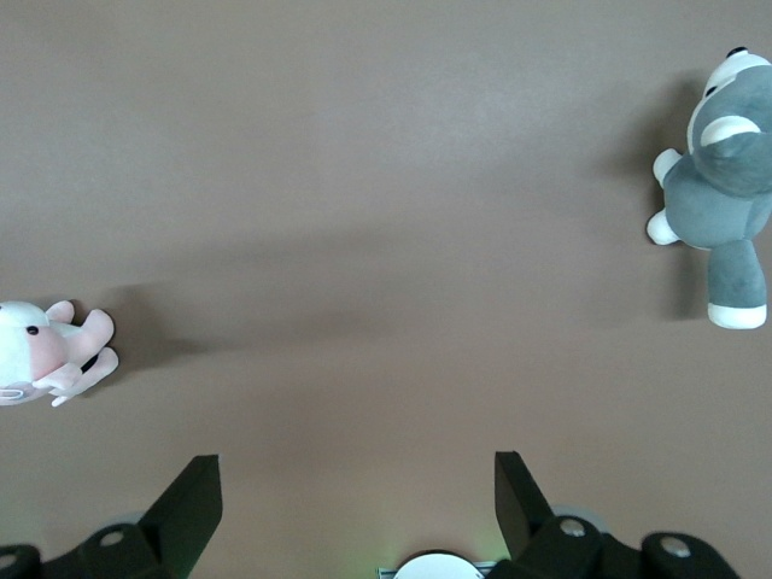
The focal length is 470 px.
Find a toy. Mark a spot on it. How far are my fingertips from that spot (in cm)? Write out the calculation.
Where the fingertips would meet: pixel (358, 461), depth ≈ 16.4 cm
Toy: pixel (44, 350), depth ≈ 51.2 cm
Forward = object depth - fingertip depth = 51.2 - 16.4 = 34.8 cm
Right of the fingertips ≈ -37.1 cm
Down from the fingertips ≈ 0.6 cm
Distance = √(forward² + right² + down²) = √(34.8² + (-37.1)² + 0.6²) = 50.9 cm
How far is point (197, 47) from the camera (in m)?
0.541
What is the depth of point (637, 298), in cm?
59.3
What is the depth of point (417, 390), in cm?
63.9
